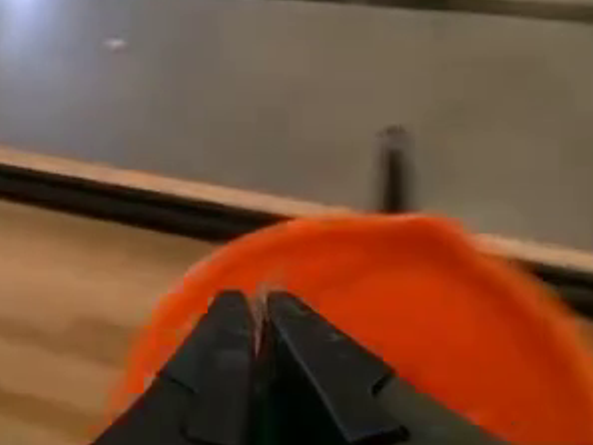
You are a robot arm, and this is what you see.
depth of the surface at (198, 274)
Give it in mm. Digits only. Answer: 255
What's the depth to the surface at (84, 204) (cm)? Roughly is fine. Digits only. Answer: 43
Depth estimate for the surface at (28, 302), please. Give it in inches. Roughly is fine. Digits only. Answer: 16
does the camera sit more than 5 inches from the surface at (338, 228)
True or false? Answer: true
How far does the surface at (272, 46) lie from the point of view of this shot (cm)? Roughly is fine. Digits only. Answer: 179
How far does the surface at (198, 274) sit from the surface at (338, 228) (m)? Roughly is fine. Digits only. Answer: 0.06
